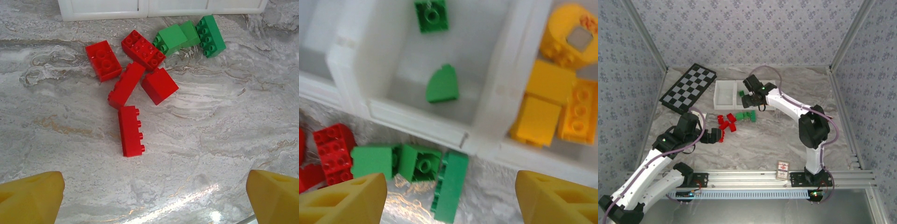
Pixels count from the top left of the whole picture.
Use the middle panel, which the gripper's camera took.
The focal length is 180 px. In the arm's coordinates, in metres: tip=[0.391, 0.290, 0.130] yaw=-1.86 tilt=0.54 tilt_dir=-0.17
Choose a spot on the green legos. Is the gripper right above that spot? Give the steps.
Green legos: at (415, 163)
Where the gripper would land: (456, 157)
Gap right in the picture ≈ -0.041 m
Gap up in the picture ≈ -0.007 m
Picture right, in the arm's axes = (cos(yaw), sin(yaw)) = (cos(-1.86), sin(-1.86)) = (-0.285, -0.958)
Picture up, in the arm's axes = (-sin(yaw), cos(yaw)) = (0.958, -0.285)
Move = gap right * picture right + gap up * picture up = -0.041 * (-0.285, -0.958) + (-0.007) * (0.958, -0.285) = (0.005, 0.041) m
New position = tip + move = (0.391, 0.290) + (0.005, 0.041) = (0.396, 0.331) m
Distance to move = sqrt(0.005^2 + 0.041^2) = 0.041 m
Lined up (within 0.02 m)? 0.041 >= 0.02, so no
